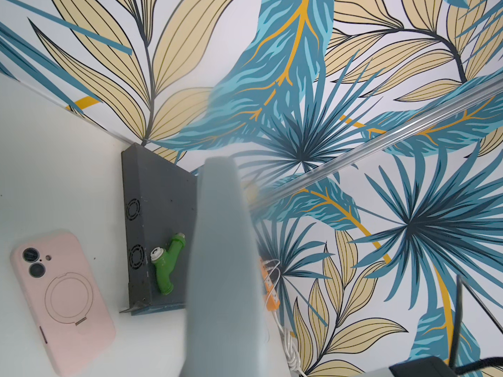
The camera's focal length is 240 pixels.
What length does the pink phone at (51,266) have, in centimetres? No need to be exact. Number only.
15

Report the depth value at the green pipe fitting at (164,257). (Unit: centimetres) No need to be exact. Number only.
37

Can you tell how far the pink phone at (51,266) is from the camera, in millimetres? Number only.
286

